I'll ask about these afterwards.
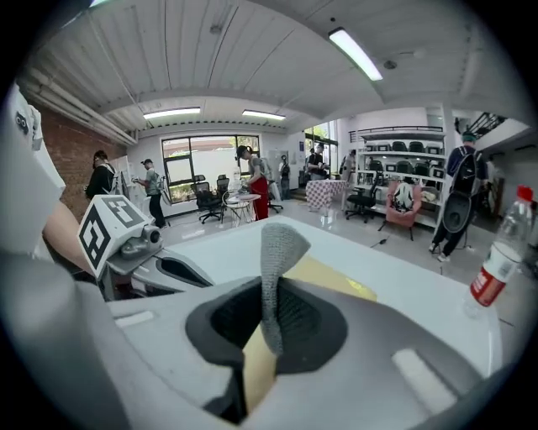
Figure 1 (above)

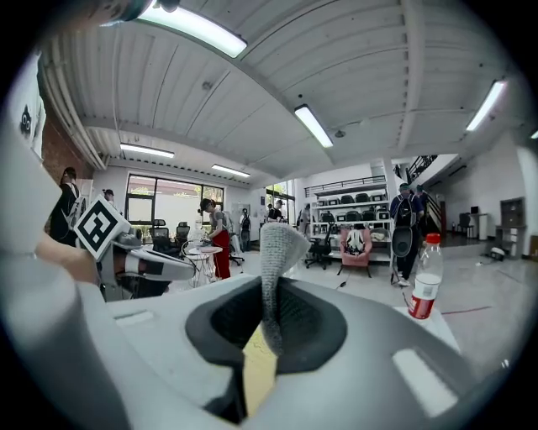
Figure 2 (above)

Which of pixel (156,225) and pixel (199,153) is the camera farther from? Pixel (199,153).
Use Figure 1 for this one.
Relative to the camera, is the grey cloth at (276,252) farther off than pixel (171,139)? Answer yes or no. No.
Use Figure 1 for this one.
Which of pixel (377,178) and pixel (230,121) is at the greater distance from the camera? Pixel (230,121).
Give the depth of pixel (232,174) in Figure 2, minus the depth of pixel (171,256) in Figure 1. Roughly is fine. 4.6 m.
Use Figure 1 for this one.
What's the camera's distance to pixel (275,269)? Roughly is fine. About 0.1 m.
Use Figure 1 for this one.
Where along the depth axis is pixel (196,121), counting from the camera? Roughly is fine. About 3.2 m.
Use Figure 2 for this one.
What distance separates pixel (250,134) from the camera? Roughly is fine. About 2.4 m.
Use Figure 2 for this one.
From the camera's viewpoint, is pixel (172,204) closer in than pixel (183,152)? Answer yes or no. No.
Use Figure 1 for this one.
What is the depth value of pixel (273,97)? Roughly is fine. About 2.4 m.
